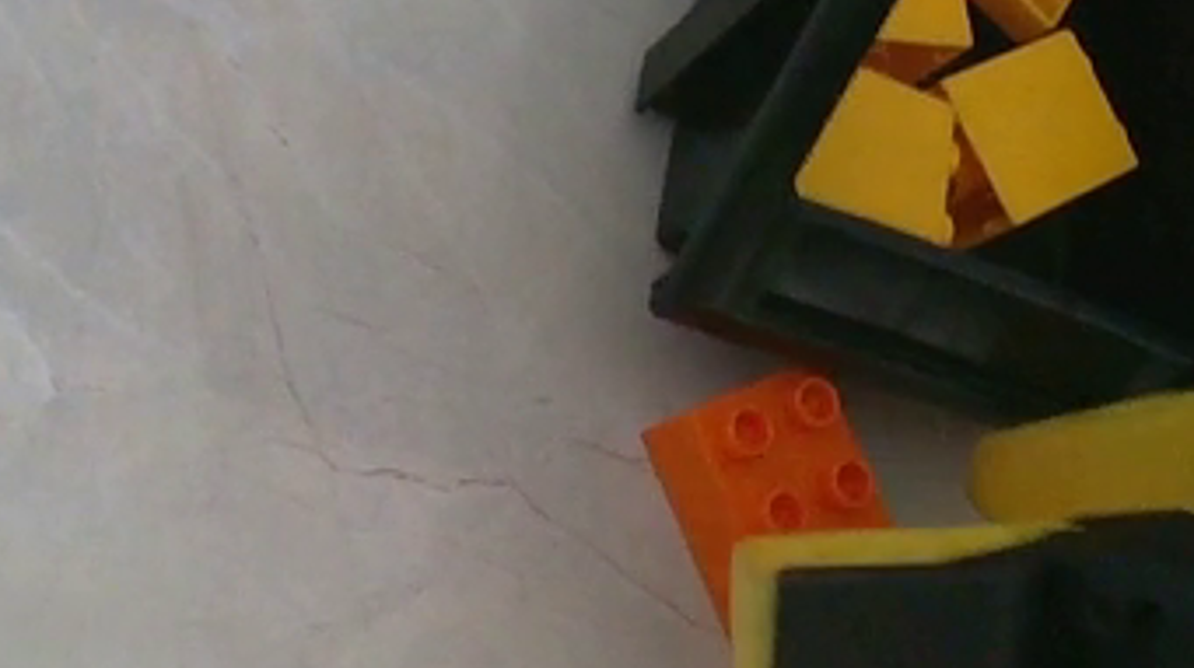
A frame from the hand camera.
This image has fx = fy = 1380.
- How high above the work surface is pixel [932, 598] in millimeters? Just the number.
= 95
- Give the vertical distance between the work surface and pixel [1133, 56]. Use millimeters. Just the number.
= 24
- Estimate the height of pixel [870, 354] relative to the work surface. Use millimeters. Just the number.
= 31
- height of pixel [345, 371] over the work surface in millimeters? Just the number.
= 0
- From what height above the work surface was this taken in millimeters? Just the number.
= 229
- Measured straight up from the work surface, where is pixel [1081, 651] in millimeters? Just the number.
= 104
